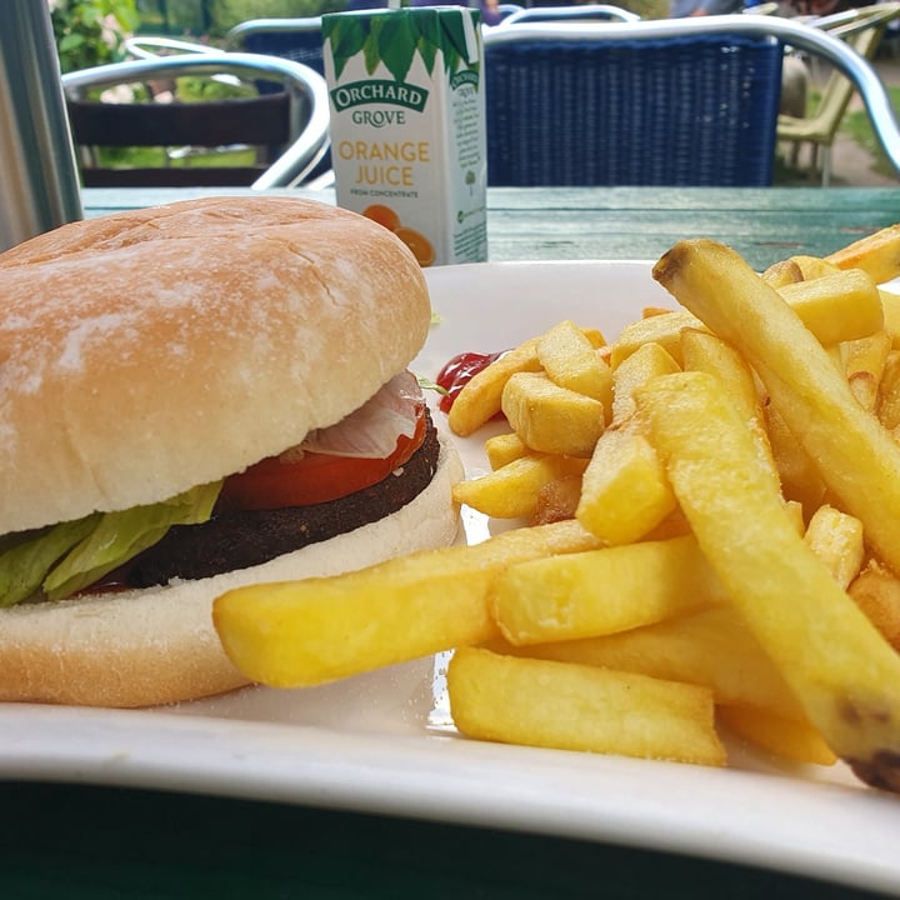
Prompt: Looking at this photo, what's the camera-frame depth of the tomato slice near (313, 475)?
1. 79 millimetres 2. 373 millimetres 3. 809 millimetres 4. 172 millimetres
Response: 2

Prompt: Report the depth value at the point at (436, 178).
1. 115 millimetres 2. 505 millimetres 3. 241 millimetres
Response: 2

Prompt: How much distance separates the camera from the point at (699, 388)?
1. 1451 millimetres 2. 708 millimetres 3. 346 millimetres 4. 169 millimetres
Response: 3

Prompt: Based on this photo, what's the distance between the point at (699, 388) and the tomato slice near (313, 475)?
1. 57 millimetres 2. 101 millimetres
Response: 2

